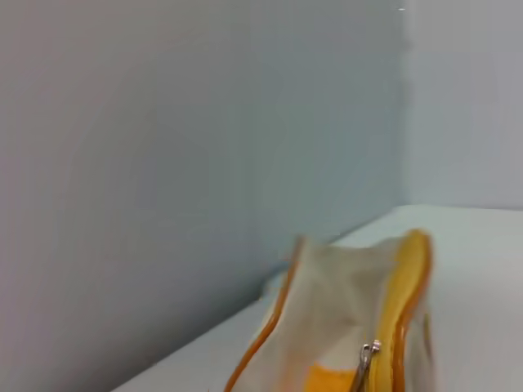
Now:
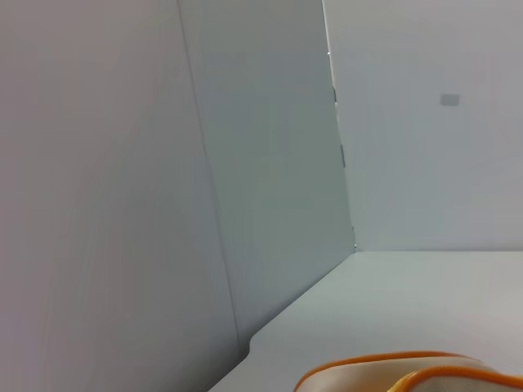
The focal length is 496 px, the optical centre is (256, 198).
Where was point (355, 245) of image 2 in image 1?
[404, 197]
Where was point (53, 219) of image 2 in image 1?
[43, 110]
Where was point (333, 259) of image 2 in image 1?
[377, 208]
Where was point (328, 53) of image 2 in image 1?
out of view
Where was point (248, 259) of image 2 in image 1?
[278, 194]
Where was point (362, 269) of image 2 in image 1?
[409, 221]
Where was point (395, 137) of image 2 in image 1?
[465, 74]
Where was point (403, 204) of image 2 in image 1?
[465, 154]
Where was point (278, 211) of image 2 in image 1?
[318, 145]
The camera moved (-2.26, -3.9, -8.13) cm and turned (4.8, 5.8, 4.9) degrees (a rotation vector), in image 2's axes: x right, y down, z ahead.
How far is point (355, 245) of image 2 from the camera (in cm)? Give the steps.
In image 1: (404, 197)
Lens distortion: small
With the camera's turn undone = (404, 197) rotated by (-4.8, -5.8, -4.9) degrees = (352, 228)
Parallax in y = 228 - 245 = -17 px
Pixels from centre = 228 - 198 = 30 px
Depth = (focal length * move down - pixels from centre * move ahead) / parallax = (496 * (-3.9) - 30 * (-8.13)) / (-17) = (-1934.4 - (-243.9)) / (-17) = -1690.5 / (-17) = 99.4 cm
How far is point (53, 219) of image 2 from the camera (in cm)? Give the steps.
In image 1: (43, 110)
Lens distortion: small
With the camera's turn undone = (43, 110) rotated by (-4.8, -5.8, -4.9) degrees = (-22, 170)
Parallax in x = -22 - 53 = -75 px
Pixels from centre = -22 - 256 = -278 px
Depth = (focal length * move right - pixels from centre * move ahead) / parallax = (496 * (-2.26) - (-278) * (-8.13)) / (-75) = (-1120.96 - 2260.14) / (-75) = -3381.1 / (-75) = 45.1 cm
